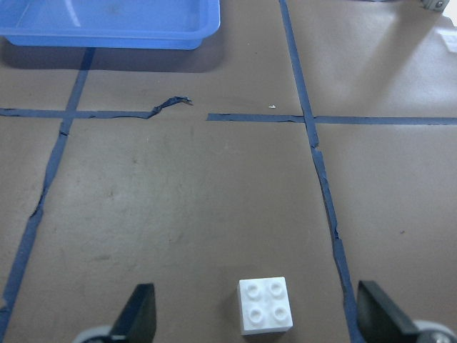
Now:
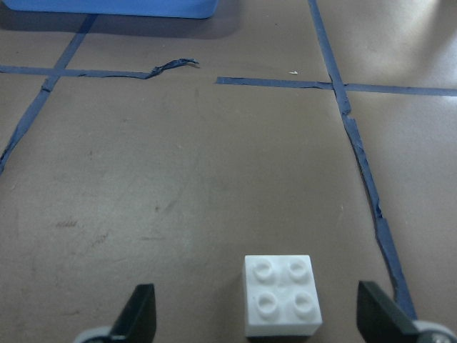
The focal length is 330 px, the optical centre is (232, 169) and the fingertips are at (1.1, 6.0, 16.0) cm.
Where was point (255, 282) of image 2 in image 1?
[247, 300]
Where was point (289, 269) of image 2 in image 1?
[270, 288]
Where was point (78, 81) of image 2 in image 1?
[90, 123]
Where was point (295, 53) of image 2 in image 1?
[273, 86]
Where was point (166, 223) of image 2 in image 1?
[178, 252]
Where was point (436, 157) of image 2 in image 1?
[383, 184]
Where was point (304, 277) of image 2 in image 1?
[281, 294]
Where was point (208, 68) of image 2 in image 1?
[200, 104]
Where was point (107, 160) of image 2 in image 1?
[126, 200]
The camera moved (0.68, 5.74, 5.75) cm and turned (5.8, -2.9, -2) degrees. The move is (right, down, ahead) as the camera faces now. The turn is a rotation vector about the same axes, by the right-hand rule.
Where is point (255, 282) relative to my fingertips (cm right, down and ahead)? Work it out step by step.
Match in image 1: (247, 300)
Lens distortion: small
Without the rotation = (247, 300) rotated by (-5.8, 2.9, 2) degrees = (259, 342)
Disparity in y = 342 − 282 = 60 px
Pixels from centre = 342 − 169 = 173 px
Depth = (focal length × move down − pixels from centre × move ahead) / disparity = (330 × 5.74 − 173 × 5.75) / 60 = (1894.2 − 994.75) / 60 = 899.45 / 60 = 15.0 cm
Right of the camera = (x − centre x) × depth / focal length = (255 − 232) × 15.0 / 330 = 1.0 cm
Down from the camera = (y − centre y) × depth / focal length = (282 − 169) × 15.0 / 330 = 5.1 cm
From the fingertips = (right, down, depth) − fingertips = (1.0, 5.1, 15.0) − (1.1, 6.0, 16.0) = (-0.1, -0.9, -1.0) cm
Between the fingers? yes
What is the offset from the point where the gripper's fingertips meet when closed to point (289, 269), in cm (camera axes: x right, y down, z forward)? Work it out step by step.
Match in image 1: (270, 288)
Lens distortion: small
Without the rotation = (270, 288) rotated by (-5.8, 2.9, 2) degrees = (284, 330)
Disparity in y = 330 − 269 = 61 px
Pixels from centre = 330 − 169 = 161 px
Depth = (focal length × move down − pixels from centre × move ahead) / disparity = (330 × 5.74 − 161 × 5.75) / 61 = (1894.2 − 925.75) / 61 = 968.45 / 61 = 15.9 cm
Right of the camera = (x − centre x) × depth / focal length = (289 − 232) × 15.9 / 330 = 2.7 cm
Down from the camera = (y − centre y) × depth / focal length = (269 − 169) × 15.9 / 330 = 4.8 cm
From the fingertips = (right, down, depth) − fingertips = (2.7, 4.8, 15.9) − (1.1, 6.0, 16.0) = (1.6, -1.2, -0.1) cm
Between the fingers? maybe
